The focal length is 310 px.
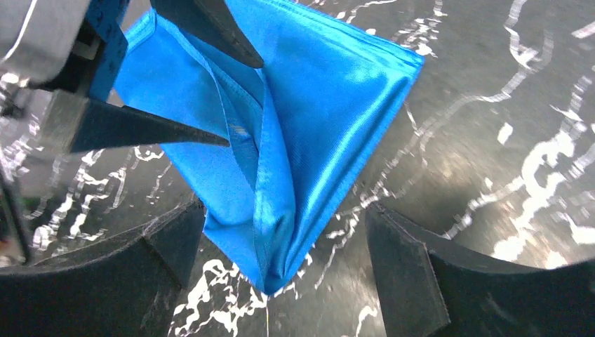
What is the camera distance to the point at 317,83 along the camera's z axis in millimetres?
205

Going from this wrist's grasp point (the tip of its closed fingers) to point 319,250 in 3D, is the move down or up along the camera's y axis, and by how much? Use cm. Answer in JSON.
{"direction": "down", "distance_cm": 3.5}

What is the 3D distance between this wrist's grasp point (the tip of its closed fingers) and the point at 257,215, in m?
0.026

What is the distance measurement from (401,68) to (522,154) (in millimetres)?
80

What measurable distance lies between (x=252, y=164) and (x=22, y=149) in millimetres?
390

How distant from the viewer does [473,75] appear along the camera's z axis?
0.555 feet

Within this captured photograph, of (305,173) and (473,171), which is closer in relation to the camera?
(473,171)

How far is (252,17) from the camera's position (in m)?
0.233

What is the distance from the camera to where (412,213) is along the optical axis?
0.178m

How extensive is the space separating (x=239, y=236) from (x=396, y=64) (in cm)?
15.4

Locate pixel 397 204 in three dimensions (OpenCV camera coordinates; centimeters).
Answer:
(6.0, 2.0, 18.2)

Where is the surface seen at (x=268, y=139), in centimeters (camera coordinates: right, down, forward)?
(-1.8, -2.0, 19.0)

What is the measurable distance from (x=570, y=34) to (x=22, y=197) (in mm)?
565

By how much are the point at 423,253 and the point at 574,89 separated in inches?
5.43

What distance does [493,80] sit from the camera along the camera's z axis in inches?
6.49

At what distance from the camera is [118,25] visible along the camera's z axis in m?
0.153

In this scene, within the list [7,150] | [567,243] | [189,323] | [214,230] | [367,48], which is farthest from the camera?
[7,150]

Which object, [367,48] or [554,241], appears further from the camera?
[367,48]

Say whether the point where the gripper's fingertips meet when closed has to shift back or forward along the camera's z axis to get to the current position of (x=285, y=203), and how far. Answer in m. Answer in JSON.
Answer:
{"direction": "forward", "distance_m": 0.025}

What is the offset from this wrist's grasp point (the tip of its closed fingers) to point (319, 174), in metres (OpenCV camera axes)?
(0.022, -0.016, 0.045)

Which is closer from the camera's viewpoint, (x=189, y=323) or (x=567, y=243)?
(x=567, y=243)

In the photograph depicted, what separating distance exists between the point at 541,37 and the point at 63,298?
22.0 centimetres

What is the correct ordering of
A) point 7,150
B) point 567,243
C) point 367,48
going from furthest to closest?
point 7,150 > point 367,48 > point 567,243

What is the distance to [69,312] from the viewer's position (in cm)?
6.1

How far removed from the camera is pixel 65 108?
0.336ft

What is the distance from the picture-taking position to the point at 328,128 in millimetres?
197

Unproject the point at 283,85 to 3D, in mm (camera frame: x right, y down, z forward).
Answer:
(-10, -62, 218)
